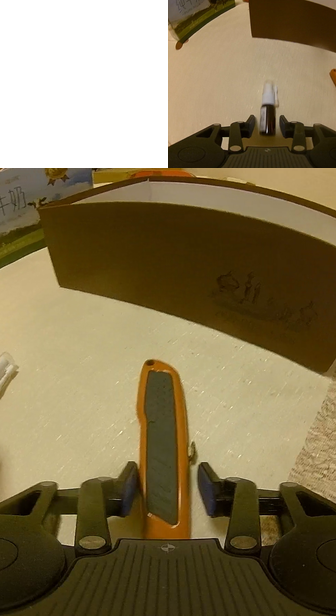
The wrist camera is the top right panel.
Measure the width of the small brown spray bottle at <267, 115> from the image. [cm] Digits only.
2.4
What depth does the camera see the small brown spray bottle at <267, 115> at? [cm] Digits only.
16.2
